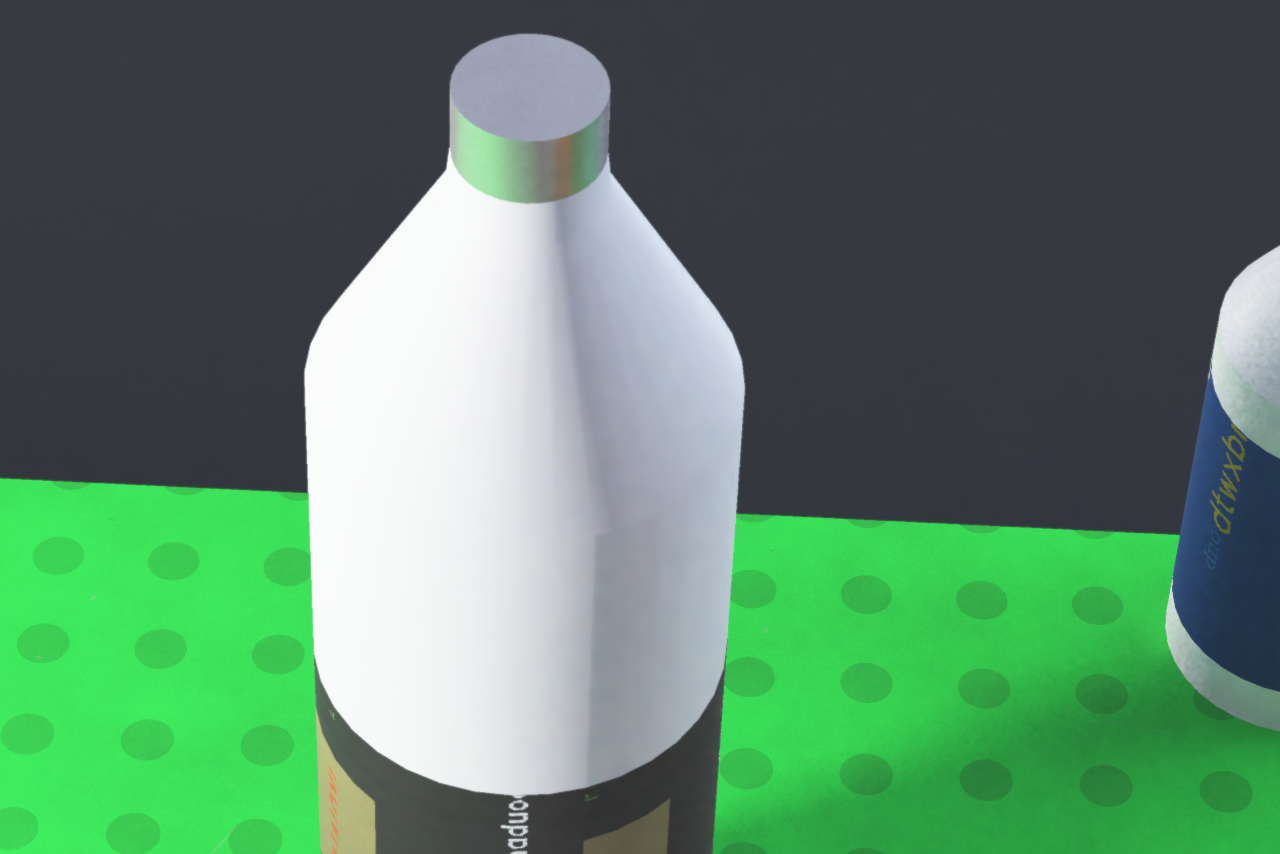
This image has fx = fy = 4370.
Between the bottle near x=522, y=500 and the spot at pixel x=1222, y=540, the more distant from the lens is the spot at pixel x=1222, y=540.
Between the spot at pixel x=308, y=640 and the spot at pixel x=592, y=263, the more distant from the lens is the spot at pixel x=308, y=640.
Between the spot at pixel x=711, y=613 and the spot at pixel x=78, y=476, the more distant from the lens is the spot at pixel x=78, y=476.
